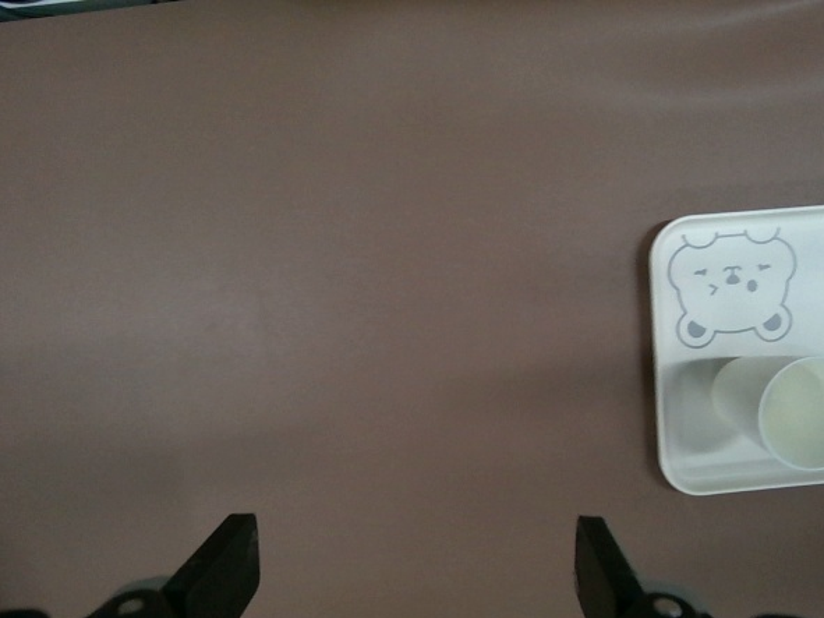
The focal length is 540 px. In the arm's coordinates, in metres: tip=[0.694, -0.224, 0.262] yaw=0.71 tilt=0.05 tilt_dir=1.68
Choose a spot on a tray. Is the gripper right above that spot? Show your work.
Tray: at (773, 282)
Spot straight below the gripper: (429, 402)
Offset right in the picture ≈ 0.275 m
Offset up in the picture ≈ 0.090 m
Picture right, in the arm's axes = (cos(yaw), sin(yaw)) = (cos(0.71), sin(0.71)) = (0.758, 0.652)
Picture up, in the arm's axes = (-sin(yaw), cos(yaw)) = (-0.652, 0.758)
Move = offset right × picture right + offset up × picture up = 0.275 × (0.758, 0.652) + 0.090 × (-0.652, 0.758) = (0.150, 0.248) m
Target = tip + move = (0.694, -0.224) + (0.150, 0.248) = (0.844, 0.024) m
Length of the move = √(0.150² + 0.248²) = 0.290 m
Lined up (within 0.02 m)? 0.290 ≥ 0.02, so no
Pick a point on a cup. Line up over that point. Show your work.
Cup: at (773, 403)
Spot straight below the gripper: (429, 402)
Offset right in the picture ≈ 0.233 m
Offset up in the picture ≈ 0.004 m
Picture right, in the arm's axes = (cos(yaw), sin(yaw)) = (cos(0.71), sin(0.71)) = (0.758, 0.652)
Picture up, in the arm's axes = (-sin(yaw), cos(yaw)) = (-0.652, 0.758)
Move = offset right × picture right + offset up × picture up = 0.233 × (0.758, 0.652) + 0.004 × (-0.652, 0.758) = (0.174, 0.155) m
Target = tip + move = (0.694, -0.224) + (0.174, 0.155) = (0.868, -0.069) m
Length of the move = √(0.174² + 0.155²) = 0.233 m
Lined up before moving (within 0.02 m)? 0.233 ≥ 0.02, so no
